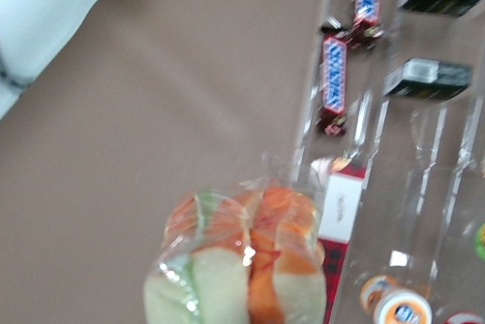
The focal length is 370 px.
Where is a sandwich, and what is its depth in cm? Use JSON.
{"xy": [237, 302], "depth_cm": 9.1}
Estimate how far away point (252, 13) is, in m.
0.52
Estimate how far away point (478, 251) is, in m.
0.40
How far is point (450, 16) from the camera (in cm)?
42.6
